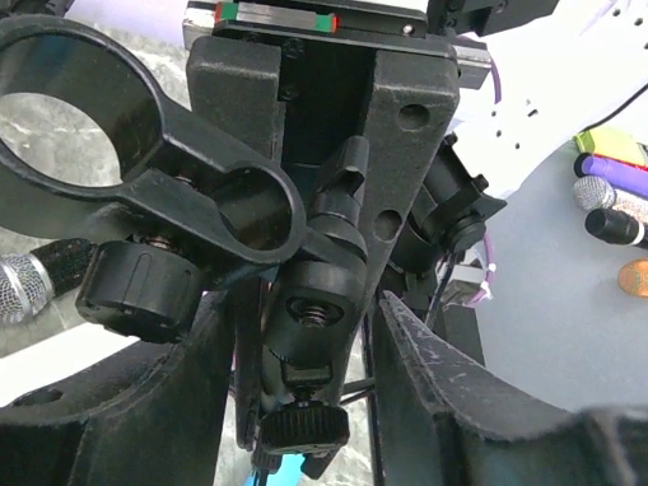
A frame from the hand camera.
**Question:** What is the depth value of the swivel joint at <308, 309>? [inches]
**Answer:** 4.5in

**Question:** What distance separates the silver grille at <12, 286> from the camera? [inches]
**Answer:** 14.5in

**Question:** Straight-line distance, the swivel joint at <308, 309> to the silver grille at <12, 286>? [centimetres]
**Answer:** 32.9cm

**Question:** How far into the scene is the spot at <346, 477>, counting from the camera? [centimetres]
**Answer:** 43.4cm

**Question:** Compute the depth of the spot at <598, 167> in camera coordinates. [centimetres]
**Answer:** 74.5cm

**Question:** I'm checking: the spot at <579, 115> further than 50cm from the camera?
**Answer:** no

